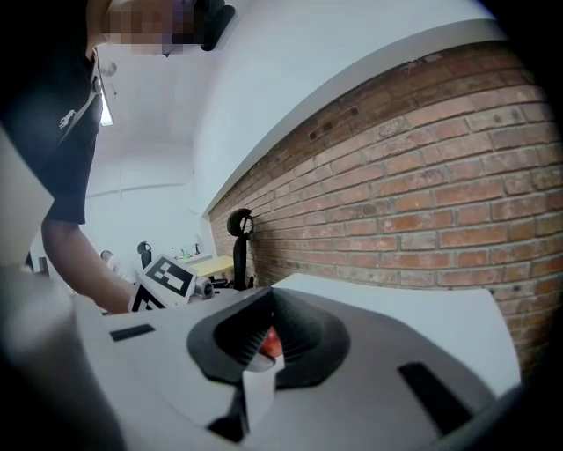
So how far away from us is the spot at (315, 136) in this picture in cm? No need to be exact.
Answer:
Around 48 centimetres.
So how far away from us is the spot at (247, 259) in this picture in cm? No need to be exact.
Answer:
Around 113 centimetres.
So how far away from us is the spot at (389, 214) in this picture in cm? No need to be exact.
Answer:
Around 34 centimetres.
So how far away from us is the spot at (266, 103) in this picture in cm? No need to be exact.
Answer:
Around 46 centimetres.
